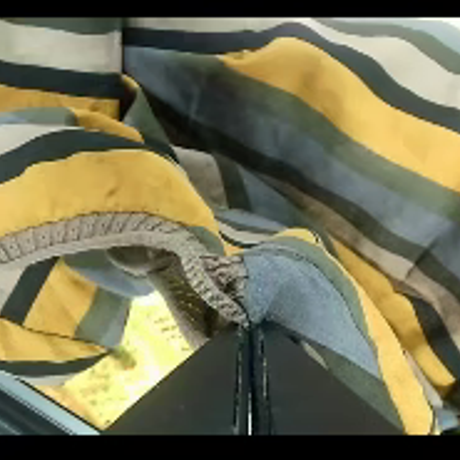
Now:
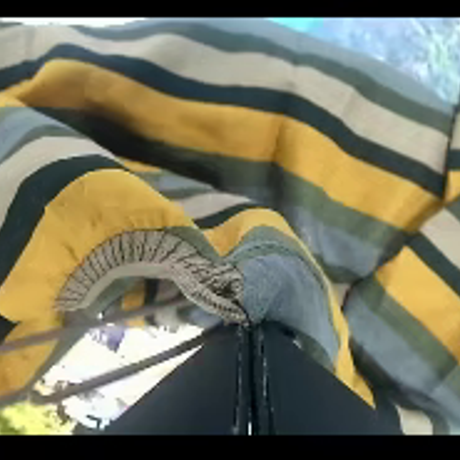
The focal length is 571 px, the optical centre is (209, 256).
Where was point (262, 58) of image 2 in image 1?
out of view
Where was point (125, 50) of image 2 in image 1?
[355, 45]
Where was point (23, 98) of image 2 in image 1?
[243, 67]
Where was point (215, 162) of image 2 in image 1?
[408, 180]
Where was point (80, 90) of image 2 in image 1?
[302, 74]
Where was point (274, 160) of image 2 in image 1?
out of view
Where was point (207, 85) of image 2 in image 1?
[424, 100]
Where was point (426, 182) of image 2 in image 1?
out of view
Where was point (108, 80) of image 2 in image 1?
[332, 71]
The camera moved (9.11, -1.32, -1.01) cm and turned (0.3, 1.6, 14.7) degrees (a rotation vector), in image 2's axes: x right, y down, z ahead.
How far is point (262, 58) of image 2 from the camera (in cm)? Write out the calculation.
Match in image 1: out of view, so can't triangulate
Estimated depth ≈ 35.4 cm
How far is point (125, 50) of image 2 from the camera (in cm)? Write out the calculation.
Match in image 1: (355, 45)
Lens distortion: small
Without the rotation = (355, 45) rotated by (-0.3, -1.6, -14.7) degrees = (281, 22)
Shift in x = 281 − 125 = 156 px
Pixels from centre = 281 − 209 = 72 px
Depth = (focal length × move right − pixels from centre × move ahead) / shift = (571 × 9.11 − 72 × (-1.01)) / 156 = (5201.81 − (-72.72)) / 156 = 5274.53 / 156 = 33.8 cm
